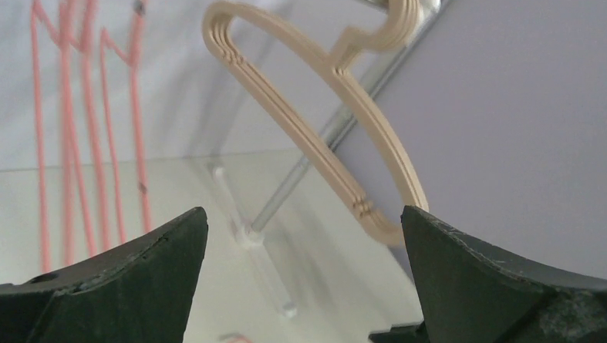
(1) depth of the point at column 341, row 189
Measure in inches. Leave out the unit.
Solution: 17.0
(2) depth of the point at column 257, row 117
Measure in inches. Leave out the unit.
Solution: 31.9
(3) depth of the point at column 131, row 3
Measure in inches. Leave out the unit.
Solution: 18.3
(4) depth of the point at column 481, row 19
Measure in inches. Leave out the unit.
Solution: 29.6
(5) depth of the point at column 290, row 67
Measure in inches. Leave out the unit.
Solution: 28.9
(6) depth of the point at column 568, row 266
Measure in inches. Leave out the unit.
Solution: 26.6
